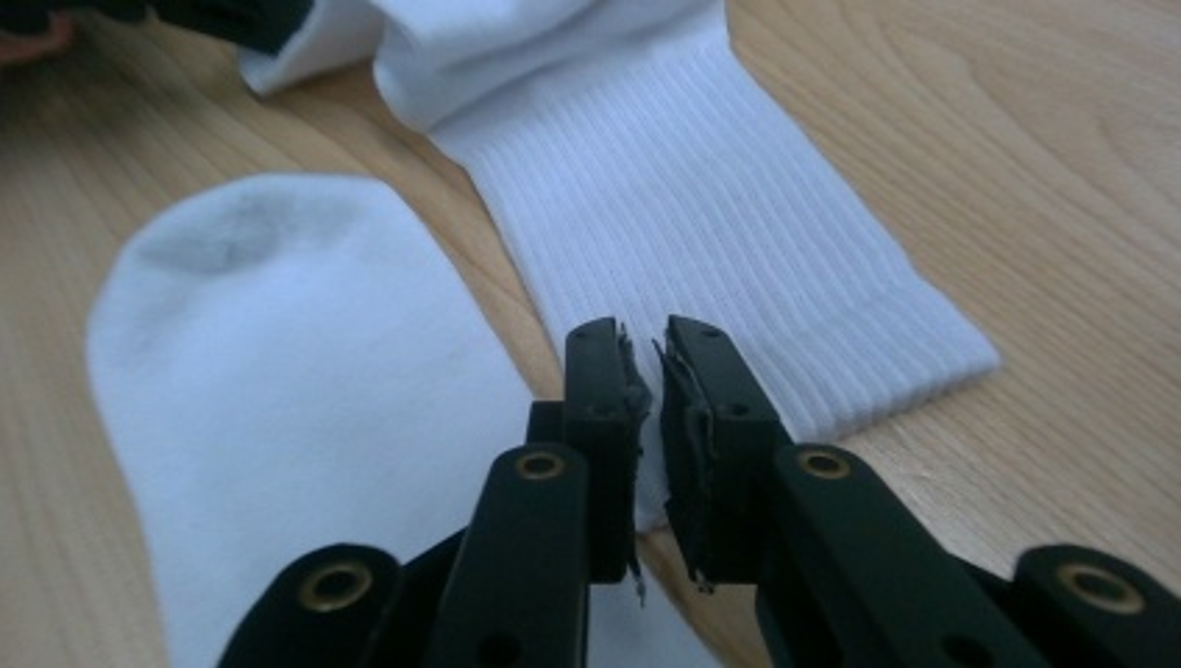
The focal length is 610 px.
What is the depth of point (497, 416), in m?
0.11
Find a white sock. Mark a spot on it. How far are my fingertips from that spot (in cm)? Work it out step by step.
Where the fingertips would meet: pixel (637, 368), depth ≈ 11.2 cm
White sock: pixel (313, 396), depth ≈ 12.8 cm
Ahead = object depth - fingertip depth = 12.8 - 11.2 = 1.6 cm
Right of the fingertips ≈ -6.7 cm
Down from the fingertips ≈ 0.7 cm
Total distance = √(ahead² + right² + down²) = √(1.6² + (-6.7)² + 0.7²) = 6.9 cm
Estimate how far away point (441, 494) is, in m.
0.10
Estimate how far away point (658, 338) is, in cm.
10.6
